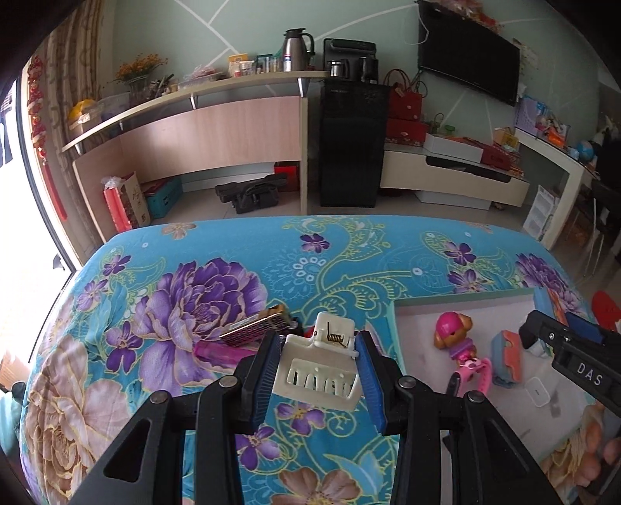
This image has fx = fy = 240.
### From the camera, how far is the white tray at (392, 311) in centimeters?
24.2cm

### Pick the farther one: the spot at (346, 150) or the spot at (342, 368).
the spot at (346, 150)

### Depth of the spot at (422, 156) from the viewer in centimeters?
112.8cm

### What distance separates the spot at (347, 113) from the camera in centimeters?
95.0cm

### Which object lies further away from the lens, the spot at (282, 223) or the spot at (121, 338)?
the spot at (282, 223)

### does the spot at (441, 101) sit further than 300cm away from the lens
no

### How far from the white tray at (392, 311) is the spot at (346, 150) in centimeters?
108.8cm

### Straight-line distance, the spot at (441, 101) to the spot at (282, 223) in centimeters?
163.4cm

